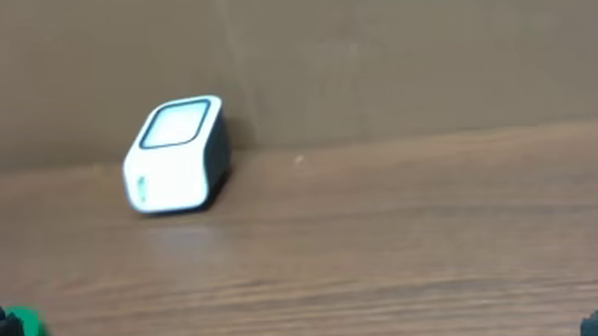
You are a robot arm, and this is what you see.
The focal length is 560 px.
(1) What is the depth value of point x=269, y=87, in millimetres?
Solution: 673 millimetres
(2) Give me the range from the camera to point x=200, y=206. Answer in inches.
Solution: 23.8 inches
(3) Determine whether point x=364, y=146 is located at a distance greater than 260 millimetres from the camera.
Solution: Yes
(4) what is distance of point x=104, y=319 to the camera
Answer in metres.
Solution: 0.462 metres
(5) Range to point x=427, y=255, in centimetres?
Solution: 43.6 centimetres
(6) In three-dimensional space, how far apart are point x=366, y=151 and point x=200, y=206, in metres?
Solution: 0.191 metres
